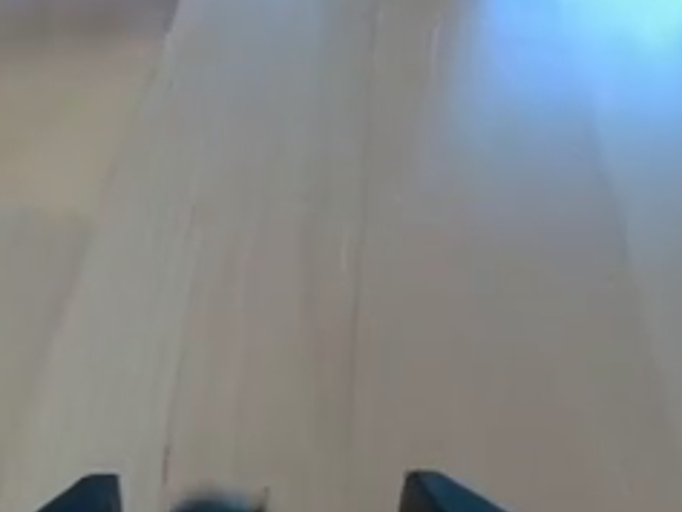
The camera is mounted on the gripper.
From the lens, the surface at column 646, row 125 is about 20.1 centimetres away.
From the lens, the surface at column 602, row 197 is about 17.9 centimetres away.
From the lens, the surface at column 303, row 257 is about 15.4 centimetres away.
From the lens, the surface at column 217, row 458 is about 12.0 centimetres away.
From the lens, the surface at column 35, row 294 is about 13.8 centimetres away.
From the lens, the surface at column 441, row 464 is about 12.6 centimetres away.
